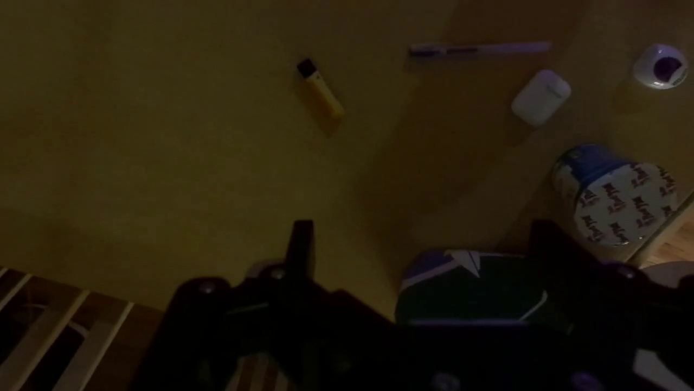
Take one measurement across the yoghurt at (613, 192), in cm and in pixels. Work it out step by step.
Physical size ≈ 9.5 cm
Edge pixels: (595, 245), (625, 159)
Size in pixels = √((625 − 595)² + (245 − 159)²) = 91 px
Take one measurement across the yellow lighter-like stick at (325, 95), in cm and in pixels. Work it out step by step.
Physical size ≈ 6.8 cm
Edge pixels: (301, 61), (340, 117)
Size in pixels = √((340 − 301)² + (117 − 61)²) = 68 px
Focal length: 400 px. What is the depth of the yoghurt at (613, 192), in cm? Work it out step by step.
Distance = focal length × physical size / size in pixels = 400 × 9.5 / 91 = 41.8 cm
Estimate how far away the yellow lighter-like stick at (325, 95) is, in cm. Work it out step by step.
Distance = focal length × physical size / size in pixels = 400 × 6.8 / 68 = 40.0 cm
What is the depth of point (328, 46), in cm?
40.1
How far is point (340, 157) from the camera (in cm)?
46.2
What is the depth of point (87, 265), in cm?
54.5
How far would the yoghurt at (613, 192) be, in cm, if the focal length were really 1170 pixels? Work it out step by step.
Distance = focal length × physical size / size in pixels = 1170 × 9.5 / 91 = 122.1 cm
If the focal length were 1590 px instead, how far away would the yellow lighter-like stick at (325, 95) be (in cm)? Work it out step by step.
Distance = focal length × physical size / size in pixels = 1590 × 6.8 / 68 = 159.0 cm
